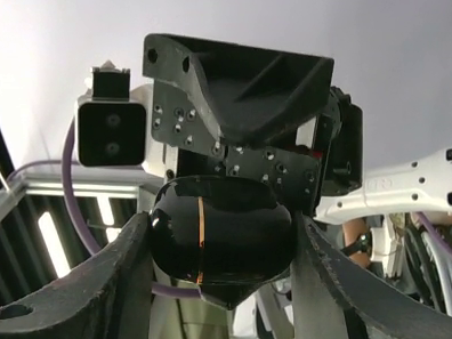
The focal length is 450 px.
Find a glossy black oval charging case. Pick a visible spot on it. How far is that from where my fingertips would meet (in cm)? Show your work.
Where the fingertips would meet: at (228, 224), depth ≈ 14.9 cm
Glossy black oval charging case: at (217, 237), depth ≈ 12.7 cm
Ahead = object depth − fingertip depth = 12.7 − 14.9 = -2.2 cm
Right of the fingertips ≈ -0.3 cm
Down from the fingertips ≈ 0.1 cm
Distance = √(ahead² + right² + down²) = √((-2.2)² + (-0.3)² + 0.1²) = 2.2 cm
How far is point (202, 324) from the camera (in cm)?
437.5
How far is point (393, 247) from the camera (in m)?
1.360
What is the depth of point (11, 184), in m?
0.906
